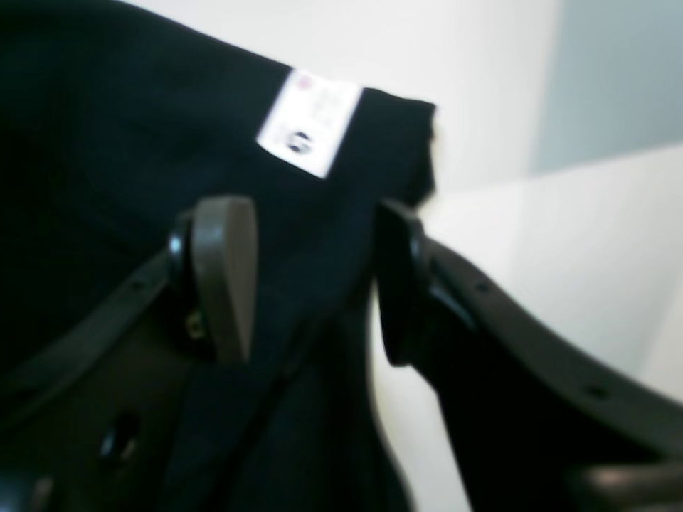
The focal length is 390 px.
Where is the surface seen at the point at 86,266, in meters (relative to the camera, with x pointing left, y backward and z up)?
(0.107, -0.155, -0.004)

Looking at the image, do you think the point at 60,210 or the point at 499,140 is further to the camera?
the point at 499,140

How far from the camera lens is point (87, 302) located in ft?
0.50

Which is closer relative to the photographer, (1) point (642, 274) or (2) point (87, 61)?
(2) point (87, 61)

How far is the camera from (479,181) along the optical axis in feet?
0.69

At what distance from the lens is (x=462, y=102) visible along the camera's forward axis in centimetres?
21.4

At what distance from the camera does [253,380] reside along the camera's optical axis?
0.17 meters

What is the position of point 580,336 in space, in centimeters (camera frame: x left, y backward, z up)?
(-12.8, -22.0, -4.3)

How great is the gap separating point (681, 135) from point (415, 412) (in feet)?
0.80

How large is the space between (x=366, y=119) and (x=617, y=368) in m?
0.19

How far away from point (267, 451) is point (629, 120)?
0.905 ft

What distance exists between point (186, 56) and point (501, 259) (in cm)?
18.4

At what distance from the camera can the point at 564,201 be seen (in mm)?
226

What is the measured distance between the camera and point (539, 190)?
0.729ft

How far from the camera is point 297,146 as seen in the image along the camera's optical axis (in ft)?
0.60

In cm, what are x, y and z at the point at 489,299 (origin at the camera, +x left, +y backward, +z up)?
(-2.8, -7.6, -0.8)

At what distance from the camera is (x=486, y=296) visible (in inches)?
3.03

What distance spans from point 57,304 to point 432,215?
17.4cm

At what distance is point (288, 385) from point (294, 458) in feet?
0.10

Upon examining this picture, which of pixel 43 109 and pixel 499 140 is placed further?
pixel 499 140

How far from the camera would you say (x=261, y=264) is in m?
0.17
